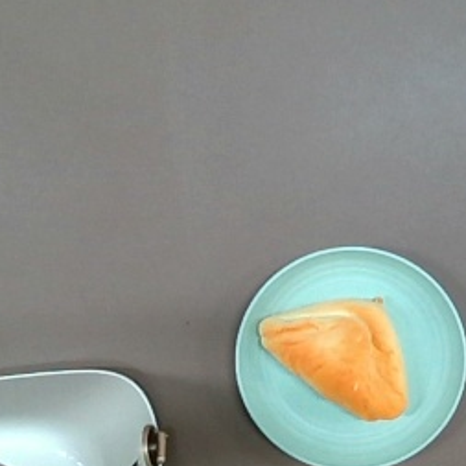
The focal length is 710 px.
Question: Looking from the bottom of the picture upward, is the toaster seen earlier than the triangular pastry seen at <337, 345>?
Answer: yes

Question: Told to pick the object farther right in the photo, which should the robot choose: the toaster or the triangular pastry?
Answer: the triangular pastry

Question: If this photo were mirrored left-to-right, would the toaster then appear to the left of the triangular pastry?
Answer: no

Question: A case fits the triangular pastry snugly. Would there be room to spare if the green plate seen at <293, 415> were put in it instead?
Answer: no

Question: If the robot collected items in top-down order as shown in the photo, which of the triangular pastry or the toaster would be collected later?
Answer: the toaster

Question: If the triangular pastry were tagged 'large' and the green plate seen at <293, 415> tagged 'small', would the tags be wrong?
Answer: yes

